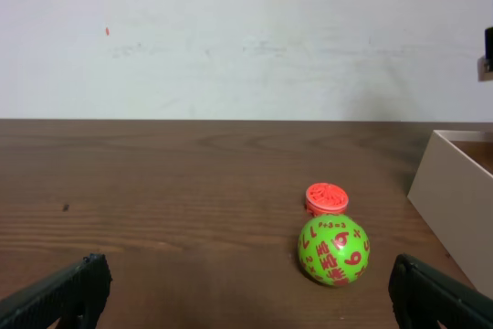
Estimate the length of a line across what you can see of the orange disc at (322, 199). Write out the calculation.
Physical size ≈ 5.0 cm
Edges: (307, 199), (348, 199)
Size in the image = 348 − 307 = 41 px
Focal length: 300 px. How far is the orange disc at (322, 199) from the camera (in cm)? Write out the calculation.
Distance = focal length × physical size / size in the image = 300 × 5.0 / 41 = 36.6 cm
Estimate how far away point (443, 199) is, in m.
0.335
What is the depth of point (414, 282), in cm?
8.3
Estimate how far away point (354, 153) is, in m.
0.515
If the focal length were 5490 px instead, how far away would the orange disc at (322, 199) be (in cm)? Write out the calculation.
Distance = focal length × physical size / size in the image = 5490 × 5.0 / 41 = 669.5 cm
